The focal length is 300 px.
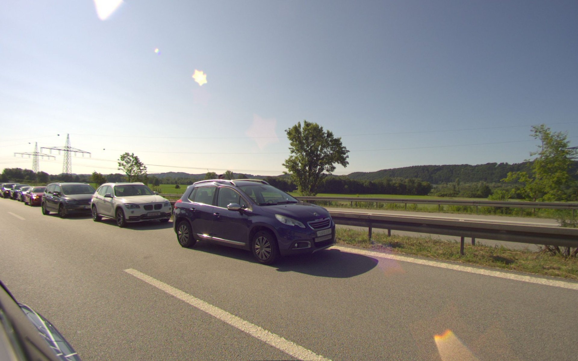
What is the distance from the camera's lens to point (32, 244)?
7.69 meters

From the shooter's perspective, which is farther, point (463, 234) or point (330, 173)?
point (330, 173)

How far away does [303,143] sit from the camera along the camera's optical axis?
98.6ft

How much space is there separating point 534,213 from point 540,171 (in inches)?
101

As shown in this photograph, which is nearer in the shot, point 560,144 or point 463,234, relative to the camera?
point 463,234

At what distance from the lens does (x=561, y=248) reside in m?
5.76

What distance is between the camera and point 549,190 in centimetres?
1735

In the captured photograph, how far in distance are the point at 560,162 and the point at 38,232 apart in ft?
84.0

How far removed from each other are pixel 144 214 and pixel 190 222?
4464mm

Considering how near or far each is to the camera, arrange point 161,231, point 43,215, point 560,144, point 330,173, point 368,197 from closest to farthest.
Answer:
1. point 161,231
2. point 43,215
3. point 560,144
4. point 368,197
5. point 330,173

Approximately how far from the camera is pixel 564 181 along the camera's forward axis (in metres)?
17.8

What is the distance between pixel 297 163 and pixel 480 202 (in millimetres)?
16796

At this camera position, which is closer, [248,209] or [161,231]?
[248,209]

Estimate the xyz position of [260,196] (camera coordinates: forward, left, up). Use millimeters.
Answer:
(7433, 594, -414)

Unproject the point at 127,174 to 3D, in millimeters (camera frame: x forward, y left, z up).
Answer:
(64192, 33655, 999)

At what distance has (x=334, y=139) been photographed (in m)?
30.4

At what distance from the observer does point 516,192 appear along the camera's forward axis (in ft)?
63.8

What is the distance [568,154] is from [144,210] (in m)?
24.2

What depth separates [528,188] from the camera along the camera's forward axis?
18.0m

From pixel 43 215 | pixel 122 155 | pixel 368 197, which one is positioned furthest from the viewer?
pixel 122 155

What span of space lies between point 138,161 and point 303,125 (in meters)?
47.9

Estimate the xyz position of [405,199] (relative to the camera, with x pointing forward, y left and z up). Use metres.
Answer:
(19.50, -7.85, -1.24)

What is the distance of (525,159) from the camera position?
1904 centimetres
